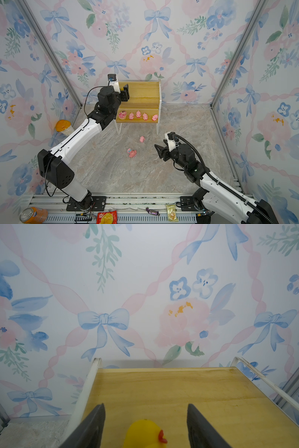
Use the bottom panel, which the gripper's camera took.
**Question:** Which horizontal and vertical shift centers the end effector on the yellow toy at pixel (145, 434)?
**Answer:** left 0.0 cm and down 3.0 cm

